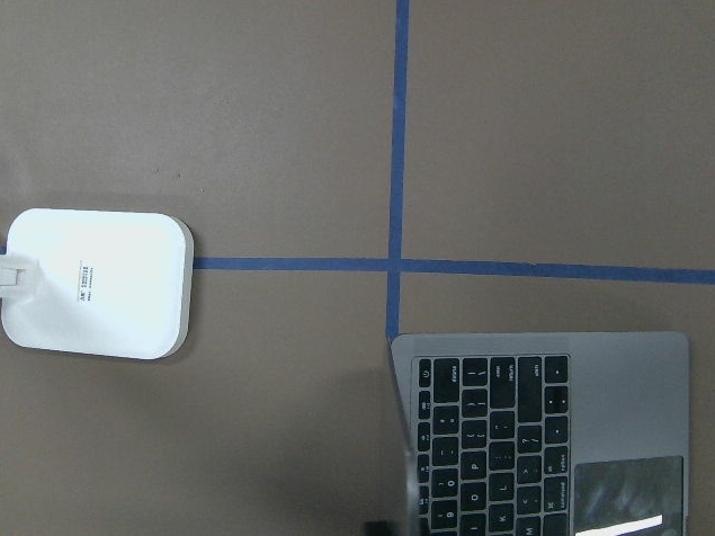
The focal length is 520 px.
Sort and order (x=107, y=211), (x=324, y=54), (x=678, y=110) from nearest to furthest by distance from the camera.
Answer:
(x=678, y=110) < (x=324, y=54) < (x=107, y=211)

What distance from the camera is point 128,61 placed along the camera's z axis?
460 millimetres

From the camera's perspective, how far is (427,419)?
1.272 feet

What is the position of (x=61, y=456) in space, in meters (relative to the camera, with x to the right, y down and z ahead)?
(-0.258, 0.164, 0.453)

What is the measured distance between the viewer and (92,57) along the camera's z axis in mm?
467

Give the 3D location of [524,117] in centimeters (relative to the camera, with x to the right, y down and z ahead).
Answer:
(12.6, -11.3, 39.4)

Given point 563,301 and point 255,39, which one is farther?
point 255,39

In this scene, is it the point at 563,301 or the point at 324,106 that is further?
the point at 324,106

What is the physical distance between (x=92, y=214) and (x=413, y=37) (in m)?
0.30

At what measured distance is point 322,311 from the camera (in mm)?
417

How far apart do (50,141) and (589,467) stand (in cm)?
52.0

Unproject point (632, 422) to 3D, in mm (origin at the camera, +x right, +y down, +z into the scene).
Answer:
(192, 108, 364)

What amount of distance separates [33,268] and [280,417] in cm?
24.6

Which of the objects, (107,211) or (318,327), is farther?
(107,211)

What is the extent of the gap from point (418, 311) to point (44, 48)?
41.4 cm

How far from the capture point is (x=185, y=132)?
44.7 cm

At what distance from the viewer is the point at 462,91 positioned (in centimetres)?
40.4

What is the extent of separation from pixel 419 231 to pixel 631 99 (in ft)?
0.59

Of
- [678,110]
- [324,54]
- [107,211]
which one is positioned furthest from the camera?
[107,211]

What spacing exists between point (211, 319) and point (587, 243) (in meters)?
0.30

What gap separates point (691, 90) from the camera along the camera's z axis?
0.37m

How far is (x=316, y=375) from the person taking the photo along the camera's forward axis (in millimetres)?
415

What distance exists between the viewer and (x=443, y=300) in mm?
400
